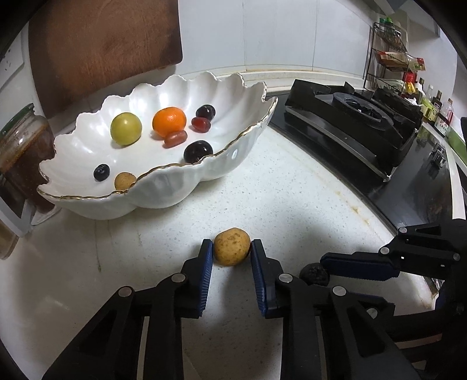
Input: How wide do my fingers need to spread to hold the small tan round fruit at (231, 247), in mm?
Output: Maybe 24 millimetres.
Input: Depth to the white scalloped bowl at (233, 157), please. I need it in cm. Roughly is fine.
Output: The camera is 12 centimetres from the white scalloped bowl at (233, 157).
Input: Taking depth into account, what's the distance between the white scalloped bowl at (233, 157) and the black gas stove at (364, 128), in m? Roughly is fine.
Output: I'd say 0.18 metres.
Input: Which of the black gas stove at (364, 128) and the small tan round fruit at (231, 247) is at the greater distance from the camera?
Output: The black gas stove is further.
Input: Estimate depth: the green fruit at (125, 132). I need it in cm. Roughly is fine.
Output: The green fruit at (125, 132) sits about 20 centimetres away.
